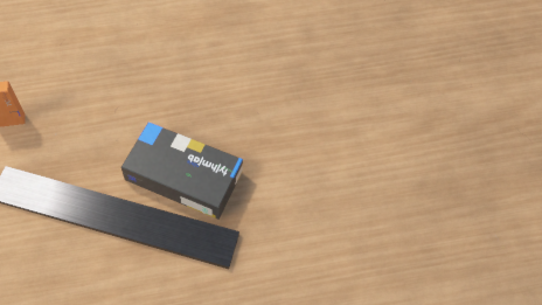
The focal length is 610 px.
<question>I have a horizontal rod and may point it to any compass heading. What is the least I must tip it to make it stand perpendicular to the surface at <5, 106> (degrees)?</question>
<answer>0</answer>
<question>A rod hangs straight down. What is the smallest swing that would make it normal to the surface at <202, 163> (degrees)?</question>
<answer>0</answer>
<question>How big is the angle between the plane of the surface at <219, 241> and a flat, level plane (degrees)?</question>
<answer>0</answer>
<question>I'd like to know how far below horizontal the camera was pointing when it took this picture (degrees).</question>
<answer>60</answer>
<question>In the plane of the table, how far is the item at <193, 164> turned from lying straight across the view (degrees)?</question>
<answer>22</answer>
